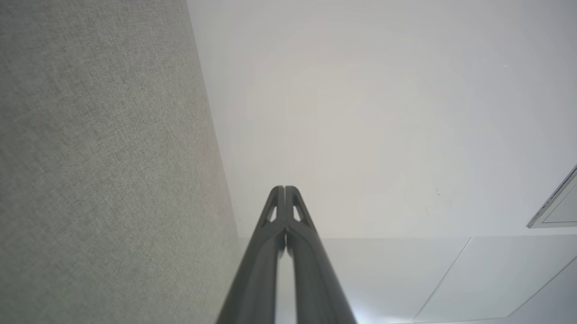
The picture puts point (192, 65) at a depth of 30.5 centimeters.
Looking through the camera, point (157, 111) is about 22.2 centimeters away.
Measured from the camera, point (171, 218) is 23.8 centimeters away.
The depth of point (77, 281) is 13.6 centimeters.
